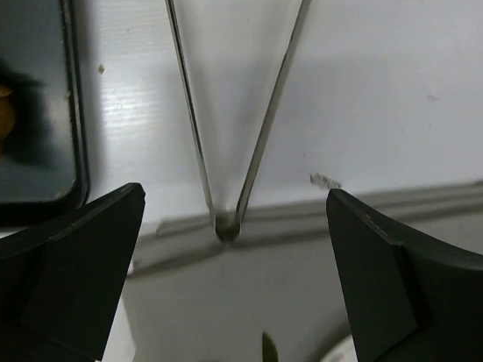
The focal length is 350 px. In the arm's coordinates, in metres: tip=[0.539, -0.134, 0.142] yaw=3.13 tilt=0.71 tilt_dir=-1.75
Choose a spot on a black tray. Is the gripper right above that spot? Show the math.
Black tray: at (20, 28)
Spot straight below the gripper: (216, 145)
Gap right in the picture ≈ -0.137 m
Gap up in the picture ≈ 0.085 m
Picture right, in the arm's axes = (cos(yaw), sin(yaw)) = (cos(3.13), sin(3.13)) = (-1.000, 0.012)
Picture up, in the arm's axes = (-sin(yaw), cos(yaw)) = (-0.012, -1.000)
Move = gap right × picture right + gap up × picture up = -0.137 × (-1.000, 0.012) + 0.085 × (-0.012, -1.000) = (0.136, -0.087) m
Target = tip + move = (0.539, -0.134) + (0.136, -0.087) = (0.675, -0.221) m
Length of the move = √(0.136² + (-0.087)²) = 0.161 m
Lined up (within 0.02 m)? 0.161 ≥ 0.02, so no
